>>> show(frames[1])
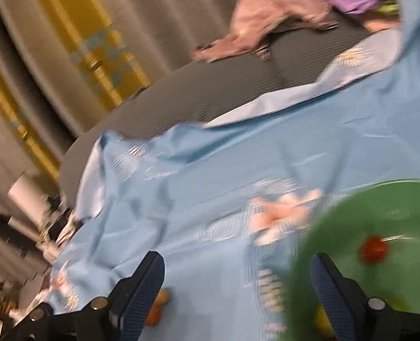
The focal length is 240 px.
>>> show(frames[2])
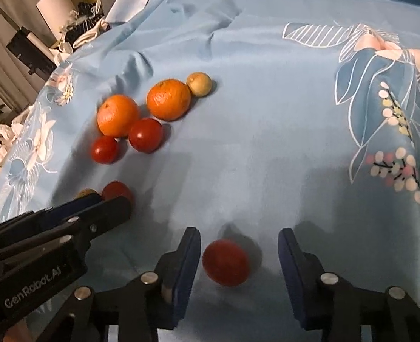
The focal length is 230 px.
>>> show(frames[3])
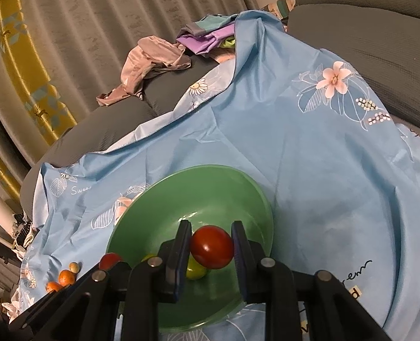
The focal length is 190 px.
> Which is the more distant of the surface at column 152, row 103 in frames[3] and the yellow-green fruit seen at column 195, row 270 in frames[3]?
The surface at column 152, row 103 in frames[3], I'd say.
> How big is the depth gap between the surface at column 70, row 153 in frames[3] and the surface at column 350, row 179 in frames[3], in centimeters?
Approximately 30.6 centimeters.
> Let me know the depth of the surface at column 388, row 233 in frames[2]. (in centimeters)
Close to 10.1 centimeters.
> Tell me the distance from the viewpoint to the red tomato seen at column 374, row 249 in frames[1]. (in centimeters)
It's roughly 18.8 centimeters from the lens.
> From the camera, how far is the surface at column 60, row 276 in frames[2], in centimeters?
I'd say 7.6 centimeters.
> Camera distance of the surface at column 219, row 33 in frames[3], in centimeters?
Maybe 46.7 centimeters.
